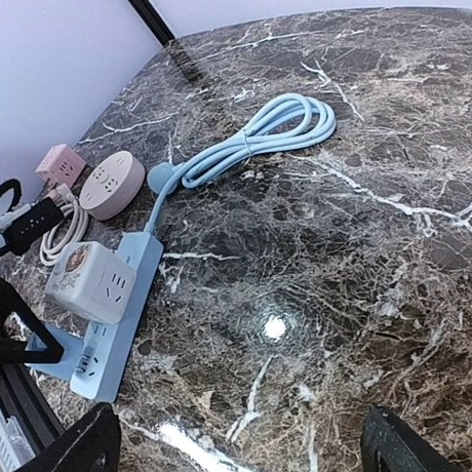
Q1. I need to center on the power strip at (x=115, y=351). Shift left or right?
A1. left

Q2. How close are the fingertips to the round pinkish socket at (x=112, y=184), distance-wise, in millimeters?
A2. 400

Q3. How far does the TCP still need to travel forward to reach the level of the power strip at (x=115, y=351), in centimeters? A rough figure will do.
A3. 16

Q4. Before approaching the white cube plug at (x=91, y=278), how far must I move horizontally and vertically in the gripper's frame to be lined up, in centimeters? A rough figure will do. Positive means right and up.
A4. -12, -5

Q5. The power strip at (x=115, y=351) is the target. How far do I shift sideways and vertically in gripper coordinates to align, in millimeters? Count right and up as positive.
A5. -115, -126

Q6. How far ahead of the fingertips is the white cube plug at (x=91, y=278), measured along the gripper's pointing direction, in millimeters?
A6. 170

